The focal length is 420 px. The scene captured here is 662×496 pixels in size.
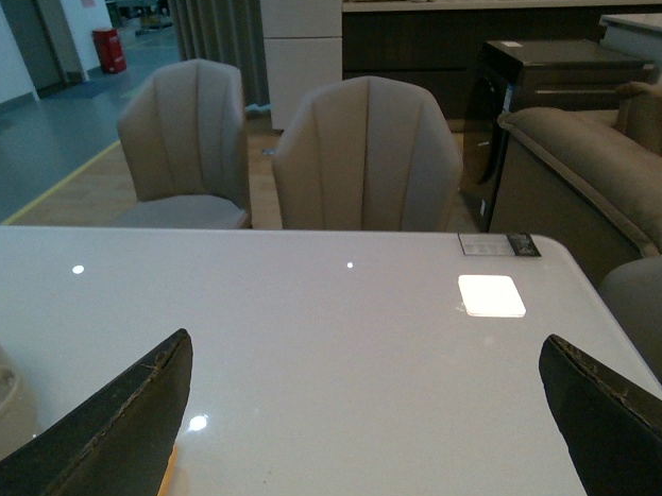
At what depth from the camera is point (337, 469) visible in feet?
1.436

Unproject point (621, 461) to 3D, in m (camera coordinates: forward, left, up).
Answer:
(0.076, -0.053, -0.039)

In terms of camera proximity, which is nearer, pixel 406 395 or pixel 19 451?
pixel 19 451

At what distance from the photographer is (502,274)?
72.8 cm

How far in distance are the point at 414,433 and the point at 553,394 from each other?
0.421 metres

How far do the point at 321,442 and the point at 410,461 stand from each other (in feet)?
0.322

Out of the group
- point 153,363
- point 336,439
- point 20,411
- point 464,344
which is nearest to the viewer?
point 153,363

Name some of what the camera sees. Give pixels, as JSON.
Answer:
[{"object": "corn", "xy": [168, 480]}]

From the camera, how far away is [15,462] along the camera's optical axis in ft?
0.201

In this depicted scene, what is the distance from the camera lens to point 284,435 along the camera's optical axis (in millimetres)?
470

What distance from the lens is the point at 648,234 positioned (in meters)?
0.984

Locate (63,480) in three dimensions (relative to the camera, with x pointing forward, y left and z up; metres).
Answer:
(0.059, 0.038, -0.033)

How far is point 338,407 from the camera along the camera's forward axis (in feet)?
1.651

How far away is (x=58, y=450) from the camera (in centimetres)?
6.3

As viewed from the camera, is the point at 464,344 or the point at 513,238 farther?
the point at 513,238

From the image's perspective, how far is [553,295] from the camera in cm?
67.8

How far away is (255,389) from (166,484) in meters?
0.142

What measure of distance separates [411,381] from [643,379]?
0.296 meters
